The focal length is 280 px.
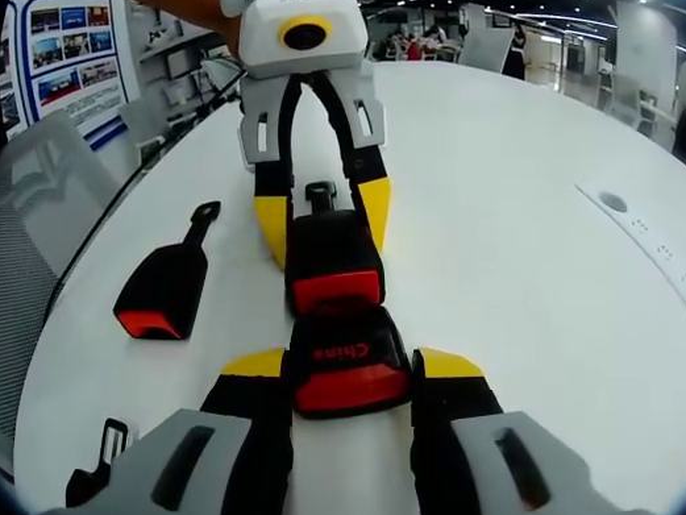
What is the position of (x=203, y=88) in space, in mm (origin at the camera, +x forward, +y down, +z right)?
(1879, -1446, -1229)

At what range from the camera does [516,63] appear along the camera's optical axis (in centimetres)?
261.9

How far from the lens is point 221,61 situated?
2.981ft

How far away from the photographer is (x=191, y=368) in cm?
13.6

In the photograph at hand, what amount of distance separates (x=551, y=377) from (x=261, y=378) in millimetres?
139

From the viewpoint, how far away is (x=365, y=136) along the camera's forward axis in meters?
0.164

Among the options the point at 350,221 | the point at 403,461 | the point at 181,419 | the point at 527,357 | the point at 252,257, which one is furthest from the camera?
the point at 252,257

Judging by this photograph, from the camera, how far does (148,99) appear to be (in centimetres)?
168.3

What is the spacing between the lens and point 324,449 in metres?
0.103

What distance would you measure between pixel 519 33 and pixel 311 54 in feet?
20.805

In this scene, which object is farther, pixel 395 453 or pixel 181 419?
pixel 395 453

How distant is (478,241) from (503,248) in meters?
0.020

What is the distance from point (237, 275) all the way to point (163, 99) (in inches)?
107.27

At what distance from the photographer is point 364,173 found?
169 millimetres

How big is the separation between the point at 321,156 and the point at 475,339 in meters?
0.277

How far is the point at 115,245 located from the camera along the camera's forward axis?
241mm

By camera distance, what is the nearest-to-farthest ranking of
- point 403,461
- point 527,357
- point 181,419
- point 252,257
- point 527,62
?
point 181,419 → point 403,461 → point 527,357 → point 252,257 → point 527,62

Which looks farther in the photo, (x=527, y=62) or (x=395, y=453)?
(x=527, y=62)

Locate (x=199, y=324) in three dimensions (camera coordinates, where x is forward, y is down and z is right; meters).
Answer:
(0.159, 0.045, -0.092)

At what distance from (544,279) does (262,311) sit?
18.5 cm

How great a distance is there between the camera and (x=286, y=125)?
0.167 meters

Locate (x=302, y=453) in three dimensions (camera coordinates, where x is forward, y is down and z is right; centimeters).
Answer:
(10.1, 8.9, -1.8)

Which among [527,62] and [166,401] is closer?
[166,401]
